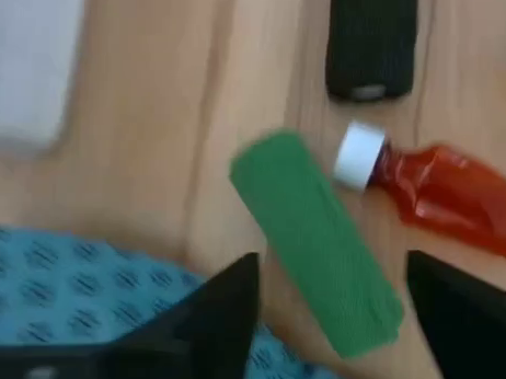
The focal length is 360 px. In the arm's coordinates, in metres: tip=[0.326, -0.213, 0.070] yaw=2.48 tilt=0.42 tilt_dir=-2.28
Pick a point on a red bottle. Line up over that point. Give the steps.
Red bottle: pixel (459, 203)
Spot straight below the gripper: (320, 253)
Error right in the image ≈ 0.067 m
Error up in the image ≈ 0.022 m
Image right, in the arm's axes = (cos(yaw), sin(yaw)) = (cos(2.48), sin(2.48)) = (-0.789, 0.614)
Image up, in the arm's axes = (-sin(yaw), cos(yaw)) = (-0.614, -0.789)
Move = error right × image right + error up × image up = 0.067 × (-0.789, 0.614) + 0.022 × (-0.614, -0.789) = (-0.066, 0.024) m
Goal = tip + move = (0.326, -0.213) + (-0.066, 0.024) = (0.260, -0.189) m
Distance to move = √((-0.066)² + 0.024²) = 0.070 m
Already lined up (within 0.02 m)? 0.070 ≥ 0.02, so no
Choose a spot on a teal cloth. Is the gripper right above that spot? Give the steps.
Teal cloth: pixel (54, 296)
Spot straight below the gripper: (320, 253)
Error right in the image ≈ -0.106 m
Error up in the image ≈ -0.015 m
Image right, in the arm's axes = (cos(yaw), sin(yaw)) = (cos(2.48), sin(2.48)) = (-0.789, 0.614)
Image up, in the arm's axes = (-sin(yaw), cos(yaw)) = (-0.614, -0.789)
Move = error right × image right + error up × image up = -0.106 × (-0.789, 0.614) + (-0.015) × (-0.614, -0.789) = (0.093, -0.053) m
Goal = tip + move = (0.326, -0.213) + (0.093, -0.053) = (0.419, -0.266) m
Distance to move = √(0.093² + (-0.053)²) = 0.107 m
Lined up (within 0.02 m)? 0.107 ≥ 0.02, so no
